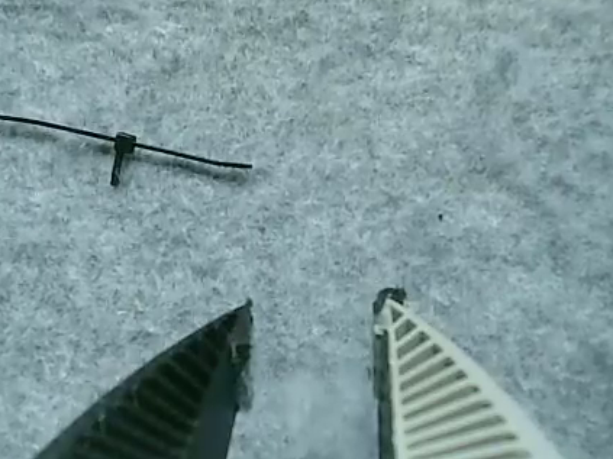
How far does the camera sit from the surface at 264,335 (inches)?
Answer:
6.4 in
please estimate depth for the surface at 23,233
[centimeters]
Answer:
17.2 cm
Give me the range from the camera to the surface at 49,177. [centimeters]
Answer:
17.3 cm
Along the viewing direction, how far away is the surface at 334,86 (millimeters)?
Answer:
167 mm
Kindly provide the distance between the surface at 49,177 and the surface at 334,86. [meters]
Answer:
0.079 m
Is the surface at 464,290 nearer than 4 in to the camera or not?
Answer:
No
